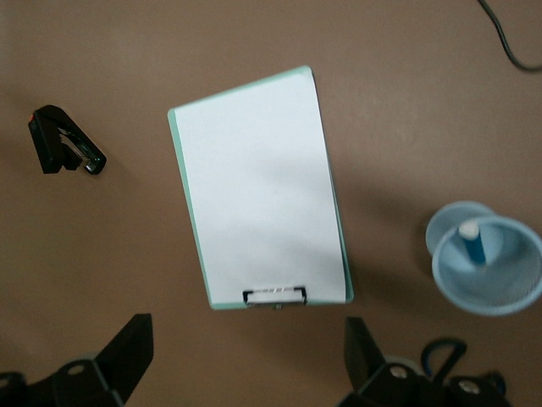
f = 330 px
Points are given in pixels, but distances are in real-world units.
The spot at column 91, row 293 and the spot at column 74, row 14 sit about 47.4 cm from each other.
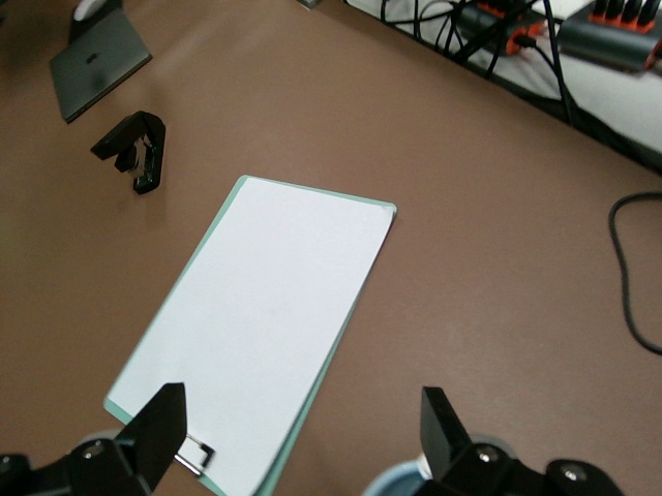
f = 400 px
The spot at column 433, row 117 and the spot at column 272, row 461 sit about 38.3 cm from each other.
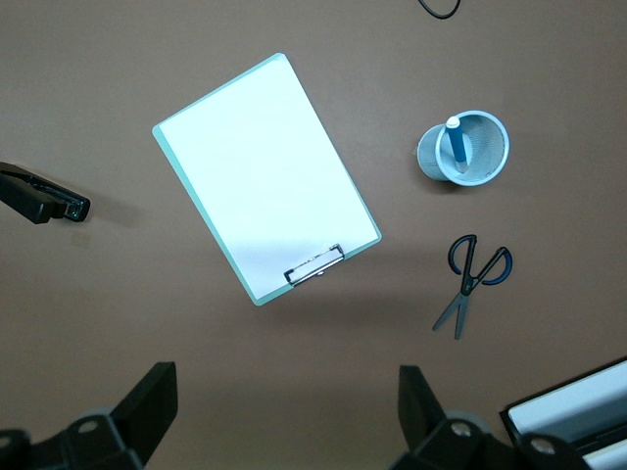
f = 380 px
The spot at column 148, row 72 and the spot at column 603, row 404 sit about 84.6 cm from each other.
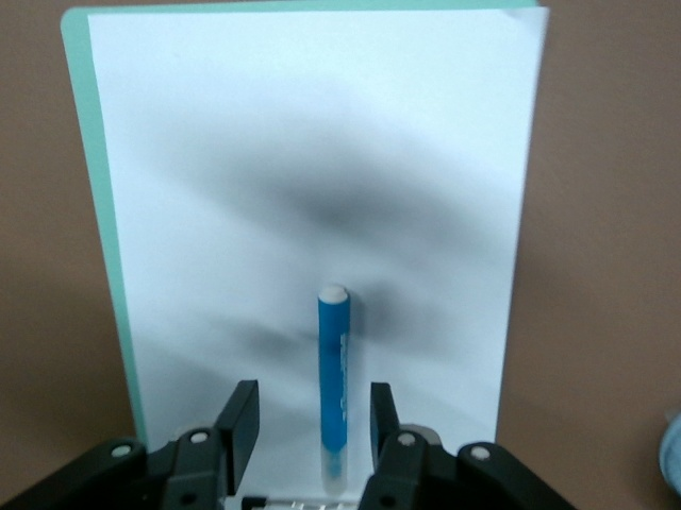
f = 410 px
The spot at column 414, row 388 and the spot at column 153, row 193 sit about 17.9 cm from each other.
